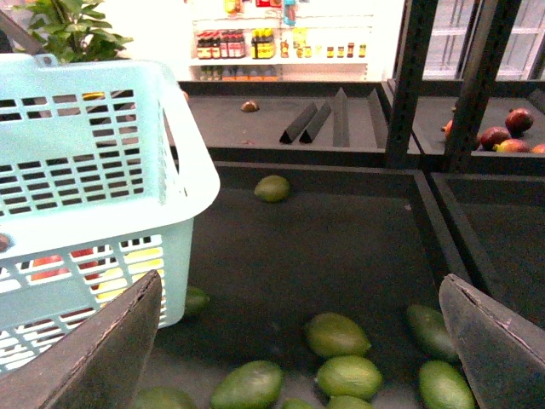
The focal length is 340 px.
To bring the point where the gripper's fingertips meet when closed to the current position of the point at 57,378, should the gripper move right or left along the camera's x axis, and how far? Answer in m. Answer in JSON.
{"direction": "left", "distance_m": 0.047}

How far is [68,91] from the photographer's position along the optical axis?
0.380 meters

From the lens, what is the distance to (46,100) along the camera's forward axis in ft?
1.254

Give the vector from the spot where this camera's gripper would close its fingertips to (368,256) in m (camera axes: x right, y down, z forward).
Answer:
(0.184, 0.073, 0.581)

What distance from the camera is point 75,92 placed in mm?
382

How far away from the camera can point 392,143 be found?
844 mm

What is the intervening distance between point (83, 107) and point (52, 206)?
152mm

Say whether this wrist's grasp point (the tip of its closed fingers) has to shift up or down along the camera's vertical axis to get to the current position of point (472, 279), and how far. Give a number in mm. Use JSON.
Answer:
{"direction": "down", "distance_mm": 98}

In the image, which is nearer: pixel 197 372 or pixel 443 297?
pixel 443 297

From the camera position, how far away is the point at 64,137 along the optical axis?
15.71 inches

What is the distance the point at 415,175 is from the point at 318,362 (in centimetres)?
54.5

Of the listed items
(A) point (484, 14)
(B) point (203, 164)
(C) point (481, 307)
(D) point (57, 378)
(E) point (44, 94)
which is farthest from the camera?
(A) point (484, 14)

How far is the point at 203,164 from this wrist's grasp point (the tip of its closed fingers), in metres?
0.175

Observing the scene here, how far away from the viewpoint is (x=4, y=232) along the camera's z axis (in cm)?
41.3

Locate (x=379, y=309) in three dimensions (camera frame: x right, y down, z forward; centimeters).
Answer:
(17.5, 16.6, 55.5)

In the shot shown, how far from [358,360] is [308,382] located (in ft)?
0.238

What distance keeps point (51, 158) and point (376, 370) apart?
483 mm

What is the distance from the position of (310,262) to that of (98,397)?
605mm

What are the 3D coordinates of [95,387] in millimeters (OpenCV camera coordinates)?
(-36, 37, 69)

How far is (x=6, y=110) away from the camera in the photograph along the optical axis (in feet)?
1.180

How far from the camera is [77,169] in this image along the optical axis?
0.444m

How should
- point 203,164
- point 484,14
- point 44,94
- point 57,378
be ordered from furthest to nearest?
point 484,14 > point 44,94 > point 203,164 > point 57,378

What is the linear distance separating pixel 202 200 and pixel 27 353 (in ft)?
0.697

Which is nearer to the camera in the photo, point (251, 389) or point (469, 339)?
point (469, 339)

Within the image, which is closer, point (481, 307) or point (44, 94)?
point (481, 307)

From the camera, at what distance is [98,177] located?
47.6 cm

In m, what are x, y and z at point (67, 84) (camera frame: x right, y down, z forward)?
(-0.230, -0.139, 0.376)
